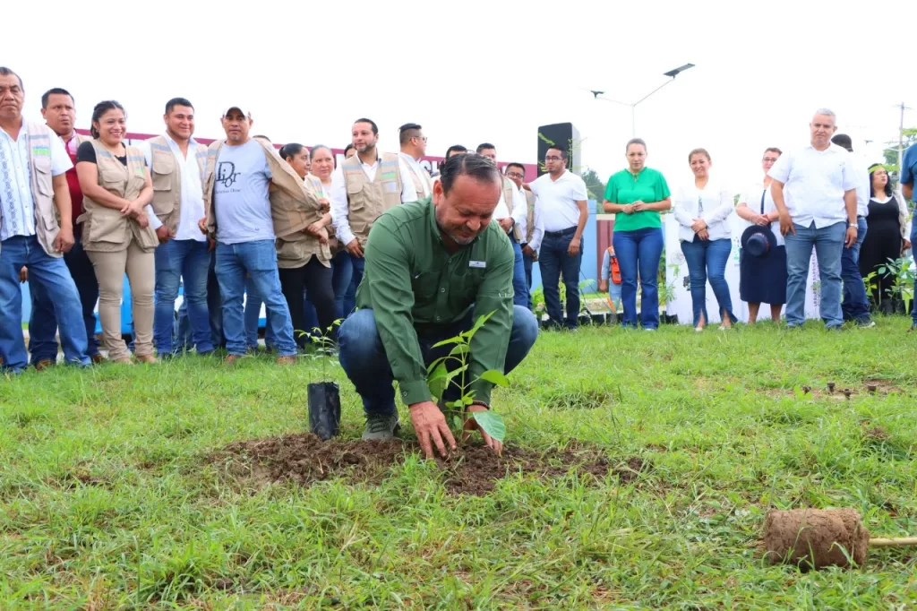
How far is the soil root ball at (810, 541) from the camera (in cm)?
227.3
